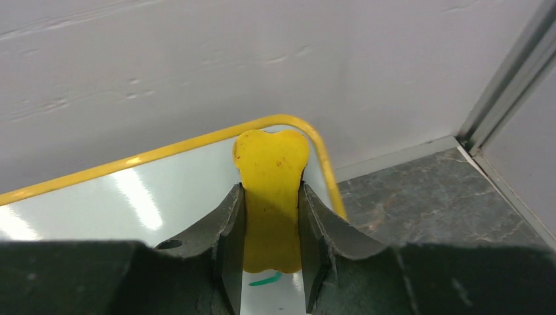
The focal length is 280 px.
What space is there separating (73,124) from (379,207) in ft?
1.011

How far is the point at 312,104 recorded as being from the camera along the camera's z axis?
0.885 ft

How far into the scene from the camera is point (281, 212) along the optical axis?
0.138 metres

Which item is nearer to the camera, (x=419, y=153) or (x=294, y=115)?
(x=294, y=115)

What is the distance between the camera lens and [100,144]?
24.2 centimetres

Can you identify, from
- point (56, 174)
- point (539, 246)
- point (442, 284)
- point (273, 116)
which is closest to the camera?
point (442, 284)

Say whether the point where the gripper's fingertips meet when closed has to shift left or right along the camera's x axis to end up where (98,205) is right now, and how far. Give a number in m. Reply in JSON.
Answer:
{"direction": "left", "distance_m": 0.087}

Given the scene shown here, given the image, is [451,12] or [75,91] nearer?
[75,91]

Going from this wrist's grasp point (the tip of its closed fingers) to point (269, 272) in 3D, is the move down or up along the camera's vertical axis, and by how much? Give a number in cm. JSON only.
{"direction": "down", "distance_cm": 4.6}

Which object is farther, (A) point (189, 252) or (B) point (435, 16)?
(B) point (435, 16)

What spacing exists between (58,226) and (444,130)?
41.1 cm

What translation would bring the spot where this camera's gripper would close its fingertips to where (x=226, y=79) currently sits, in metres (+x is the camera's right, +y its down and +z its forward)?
(-0.038, -0.080, 0.075)

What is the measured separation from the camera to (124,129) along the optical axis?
0.779ft

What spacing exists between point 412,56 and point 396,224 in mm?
175

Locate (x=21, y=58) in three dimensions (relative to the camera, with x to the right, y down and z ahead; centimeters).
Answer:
(-16.0, -6.3, 17.6)

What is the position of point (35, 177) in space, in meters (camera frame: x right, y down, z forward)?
(-0.217, 0.017, 0.253)

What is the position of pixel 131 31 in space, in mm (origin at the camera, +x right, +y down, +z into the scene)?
(-93, -82, 180)

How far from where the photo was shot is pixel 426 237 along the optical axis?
300mm

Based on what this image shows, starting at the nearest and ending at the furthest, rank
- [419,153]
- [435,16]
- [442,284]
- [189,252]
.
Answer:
[442,284]
[189,252]
[435,16]
[419,153]

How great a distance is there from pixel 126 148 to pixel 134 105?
52 millimetres

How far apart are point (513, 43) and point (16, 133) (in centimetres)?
45.0

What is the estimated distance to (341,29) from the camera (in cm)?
21.8

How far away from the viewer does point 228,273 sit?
77mm

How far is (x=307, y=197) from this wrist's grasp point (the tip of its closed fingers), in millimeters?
33

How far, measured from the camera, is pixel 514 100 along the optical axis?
0.310 metres

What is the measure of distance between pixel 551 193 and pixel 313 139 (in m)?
0.318

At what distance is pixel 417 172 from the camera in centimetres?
34.4
